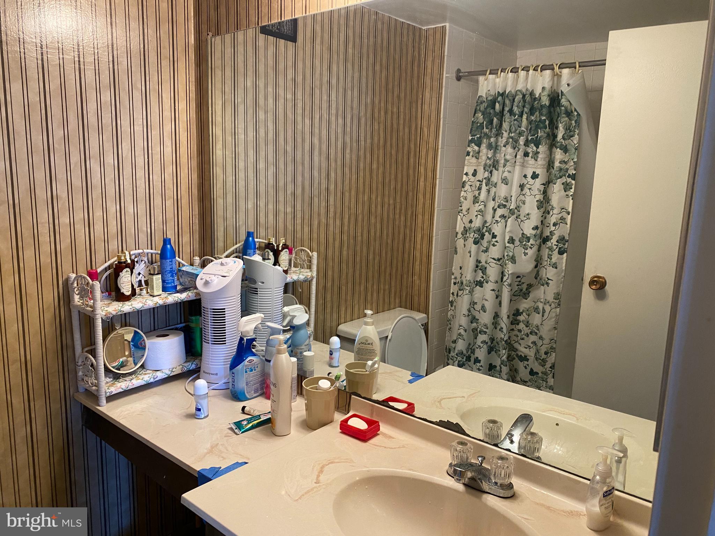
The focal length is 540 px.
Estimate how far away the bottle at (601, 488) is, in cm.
109.8
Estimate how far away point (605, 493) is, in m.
1.07
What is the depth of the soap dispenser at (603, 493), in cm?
109.8
